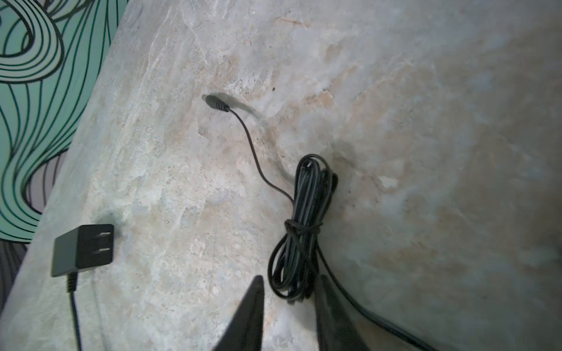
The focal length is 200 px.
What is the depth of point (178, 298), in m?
0.143
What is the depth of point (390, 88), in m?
0.103
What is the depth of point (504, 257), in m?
0.075
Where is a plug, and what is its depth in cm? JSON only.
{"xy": [82, 251], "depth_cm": 17.1}
